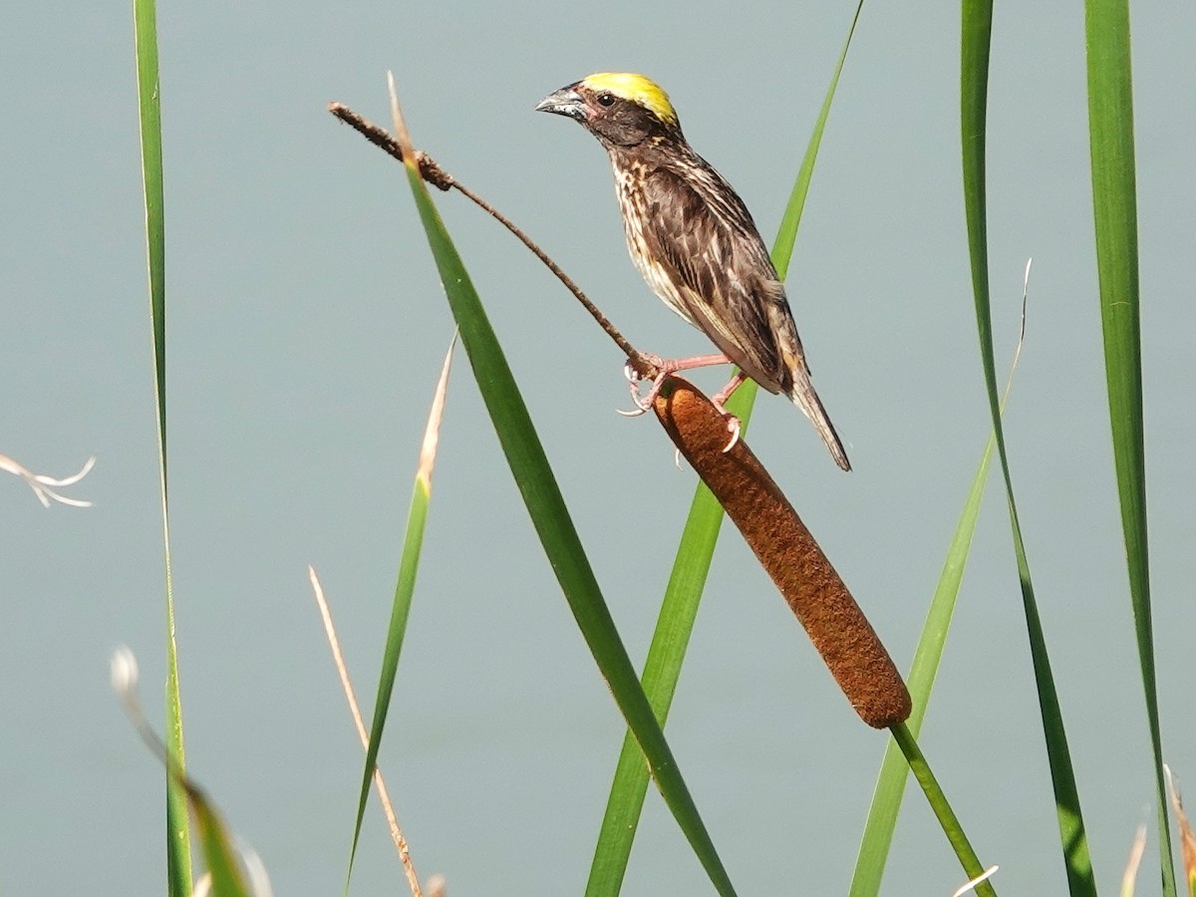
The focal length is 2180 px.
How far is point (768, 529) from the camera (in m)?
0.680
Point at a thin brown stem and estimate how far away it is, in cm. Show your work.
Pixel: (500, 217)
Opposite edges: (330, 103), (658, 371)
Size in the image = √((658 − 330)² + (371 − 103)²) = 424 px
Physical size ≈ 12.0 cm
Distance from the camera = focal length × physical size / size in the image = 2180 × 12.0 / 424 = 61.7 cm
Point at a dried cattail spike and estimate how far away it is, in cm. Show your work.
Pixel: (785, 554)
Opposite edges: (669, 382), (903, 722)
Size in the image = √((903 − 669)² + (722 − 382)²) = 413 px
Physical size ≈ 12.9 cm
Distance from the camera = focal length × physical size / size in the image = 2180 × 12.9 / 413 = 68.1 cm
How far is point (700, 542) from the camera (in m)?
0.740
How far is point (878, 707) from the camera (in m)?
0.679
